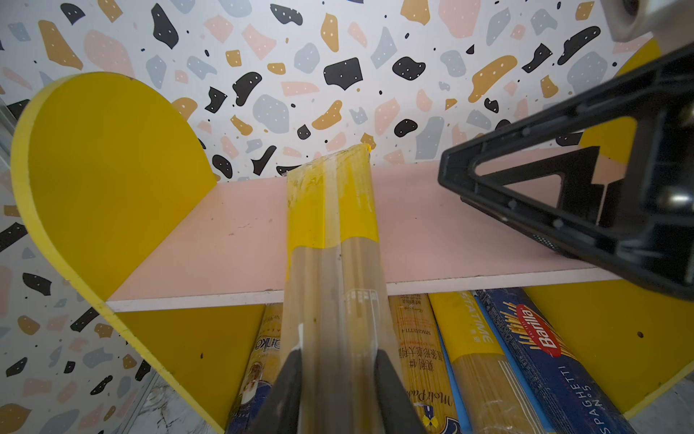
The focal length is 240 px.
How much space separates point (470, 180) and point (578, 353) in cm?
39.5

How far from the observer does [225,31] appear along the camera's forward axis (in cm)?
34.0

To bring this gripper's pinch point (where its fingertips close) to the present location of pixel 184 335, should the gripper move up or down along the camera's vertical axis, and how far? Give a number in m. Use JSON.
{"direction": "down", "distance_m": 0.056}

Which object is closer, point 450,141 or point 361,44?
point 361,44

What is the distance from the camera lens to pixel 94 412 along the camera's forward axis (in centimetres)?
48.3

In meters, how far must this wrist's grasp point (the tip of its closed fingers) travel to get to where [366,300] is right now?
0.03

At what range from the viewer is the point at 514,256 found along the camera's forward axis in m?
0.18

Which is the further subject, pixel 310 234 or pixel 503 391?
pixel 503 391

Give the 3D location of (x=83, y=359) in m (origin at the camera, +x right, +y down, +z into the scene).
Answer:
(-0.507, 0.237, 0.474)

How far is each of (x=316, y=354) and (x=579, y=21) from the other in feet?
1.75

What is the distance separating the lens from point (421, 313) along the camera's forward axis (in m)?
0.42

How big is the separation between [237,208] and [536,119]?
27.1cm

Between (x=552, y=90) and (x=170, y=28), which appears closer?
(x=170, y=28)

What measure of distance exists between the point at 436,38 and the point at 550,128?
0.35 m

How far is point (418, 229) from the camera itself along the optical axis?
0.695 feet

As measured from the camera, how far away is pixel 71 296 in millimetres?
464

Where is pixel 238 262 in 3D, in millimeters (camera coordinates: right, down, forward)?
(-87, 26, 203)

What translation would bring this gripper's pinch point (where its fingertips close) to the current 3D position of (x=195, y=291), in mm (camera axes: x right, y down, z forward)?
(-111, -7, 90)

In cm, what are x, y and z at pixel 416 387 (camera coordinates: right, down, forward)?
(9.9, 19.9, 32.6)

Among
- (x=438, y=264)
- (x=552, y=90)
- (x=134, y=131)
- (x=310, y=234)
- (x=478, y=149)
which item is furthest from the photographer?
(x=552, y=90)

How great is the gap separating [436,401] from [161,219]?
0.38 meters

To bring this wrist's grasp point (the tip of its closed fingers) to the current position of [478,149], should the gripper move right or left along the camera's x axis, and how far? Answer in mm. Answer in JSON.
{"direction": "right", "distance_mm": 59}

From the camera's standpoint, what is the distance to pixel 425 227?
21.5 cm

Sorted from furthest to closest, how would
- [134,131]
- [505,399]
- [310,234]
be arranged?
[505,399]
[134,131]
[310,234]

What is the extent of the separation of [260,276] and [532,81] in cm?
48.3

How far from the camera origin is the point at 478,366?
33.9 centimetres

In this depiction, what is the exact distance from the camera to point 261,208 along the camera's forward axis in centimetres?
27.2
